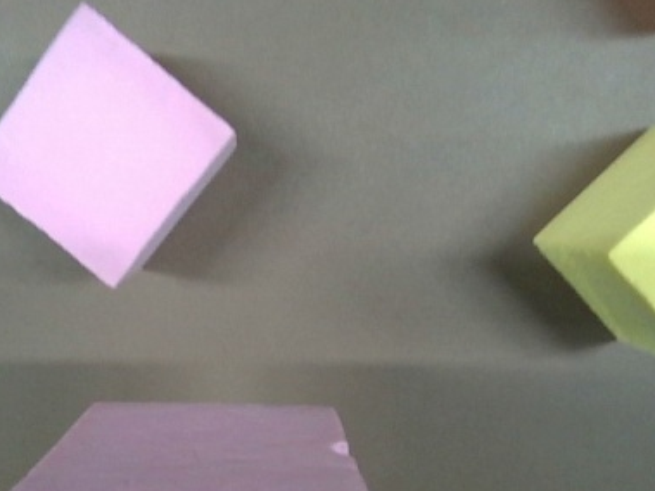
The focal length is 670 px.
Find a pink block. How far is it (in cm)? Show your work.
Pixel: (102, 147)
Endpoints: (37, 226), (163, 70)
Size in the image = sqrt((163 - 37)^2 + (226 - 70)^2) = 201 px
Real size ≈ 6.2 cm
Depth = focal length * real size / size in the image = 670 * 6.2 / 201 = 20.7 cm
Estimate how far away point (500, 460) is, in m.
0.295
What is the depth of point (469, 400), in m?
0.289
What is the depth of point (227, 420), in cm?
15.6
